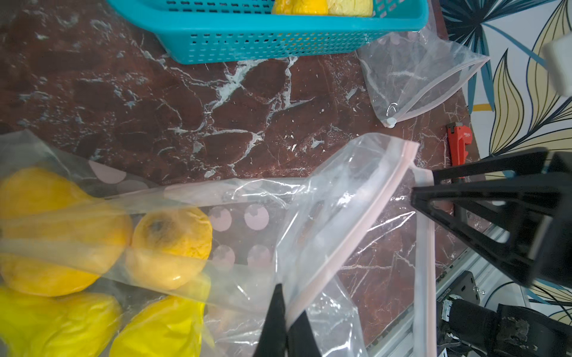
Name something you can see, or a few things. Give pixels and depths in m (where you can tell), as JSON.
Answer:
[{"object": "zip-top bag", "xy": [325, 216]}, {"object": "pear", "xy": [172, 247], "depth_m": 0.174}]

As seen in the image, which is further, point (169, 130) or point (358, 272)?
point (358, 272)

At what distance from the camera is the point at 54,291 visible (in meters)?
0.143

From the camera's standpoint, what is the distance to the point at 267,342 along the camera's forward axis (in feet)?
0.204

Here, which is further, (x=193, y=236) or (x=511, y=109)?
(x=511, y=109)

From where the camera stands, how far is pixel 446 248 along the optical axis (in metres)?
0.413

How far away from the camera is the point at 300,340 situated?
0.062m

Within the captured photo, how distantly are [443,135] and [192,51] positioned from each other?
0.507m

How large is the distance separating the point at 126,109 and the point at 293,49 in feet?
0.671

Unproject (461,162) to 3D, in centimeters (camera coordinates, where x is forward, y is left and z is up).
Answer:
(43.4, -38.3, 3.0)

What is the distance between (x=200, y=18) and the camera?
0.142 metres

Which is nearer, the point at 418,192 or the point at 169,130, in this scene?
the point at 418,192

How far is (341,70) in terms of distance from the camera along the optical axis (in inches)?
13.20

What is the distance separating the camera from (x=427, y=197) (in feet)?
0.541

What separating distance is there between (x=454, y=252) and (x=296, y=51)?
489 mm

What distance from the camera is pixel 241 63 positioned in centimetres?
26.5

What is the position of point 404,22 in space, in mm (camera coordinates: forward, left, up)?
(244, -146, 178)

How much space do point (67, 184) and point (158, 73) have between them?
134 mm
